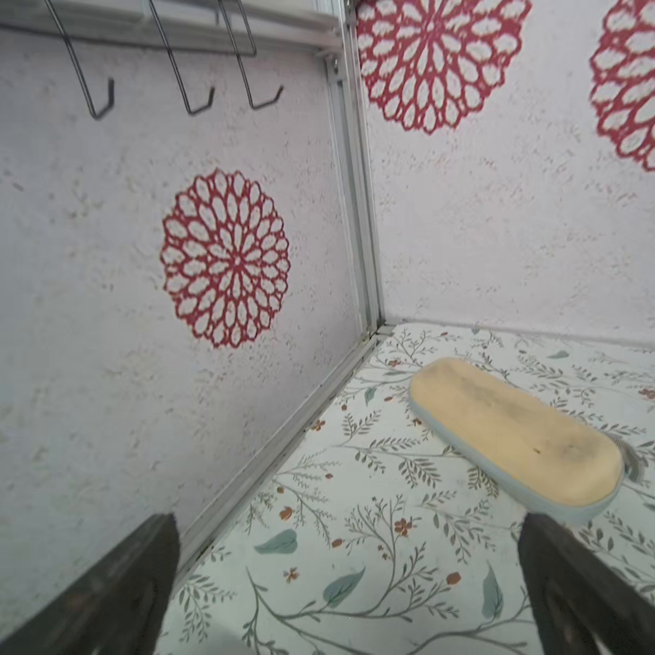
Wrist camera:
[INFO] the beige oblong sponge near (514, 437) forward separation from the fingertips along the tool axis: 150 millimetres
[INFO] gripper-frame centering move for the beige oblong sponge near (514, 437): Right 129 millimetres; down 109 millimetres
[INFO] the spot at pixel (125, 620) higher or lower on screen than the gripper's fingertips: Lower
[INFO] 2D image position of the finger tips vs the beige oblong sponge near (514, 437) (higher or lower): Lower
